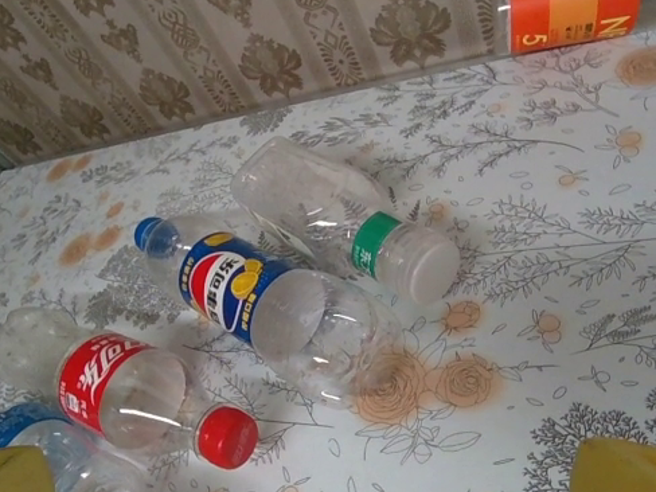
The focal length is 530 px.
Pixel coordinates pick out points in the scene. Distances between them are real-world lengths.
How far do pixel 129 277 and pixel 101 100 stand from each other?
0.278 metres

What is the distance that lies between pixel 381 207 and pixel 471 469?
0.149 meters

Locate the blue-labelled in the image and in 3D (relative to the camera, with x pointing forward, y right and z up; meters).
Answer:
[254, 300], at (0.283, -0.040, -0.030)

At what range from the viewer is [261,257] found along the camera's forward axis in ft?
1.022

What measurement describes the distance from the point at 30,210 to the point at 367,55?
16.86 inches

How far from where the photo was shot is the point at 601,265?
0.280m

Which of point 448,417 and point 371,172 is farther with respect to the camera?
point 371,172

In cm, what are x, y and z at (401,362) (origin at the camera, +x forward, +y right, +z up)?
(29.2, 4.1, -6.5)

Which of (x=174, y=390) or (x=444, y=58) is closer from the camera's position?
(x=174, y=390)

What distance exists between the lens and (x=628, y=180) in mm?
304

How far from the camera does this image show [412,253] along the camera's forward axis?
27.6 cm

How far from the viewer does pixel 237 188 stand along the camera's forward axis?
365mm

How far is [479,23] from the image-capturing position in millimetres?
434

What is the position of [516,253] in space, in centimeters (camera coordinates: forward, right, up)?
(30.5, 10.8, -0.4)

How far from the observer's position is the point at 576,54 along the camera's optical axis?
1.256 ft

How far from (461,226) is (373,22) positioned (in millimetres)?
221

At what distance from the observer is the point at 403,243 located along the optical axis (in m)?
0.281

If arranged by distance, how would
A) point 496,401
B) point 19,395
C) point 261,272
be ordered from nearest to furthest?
point 496,401, point 261,272, point 19,395
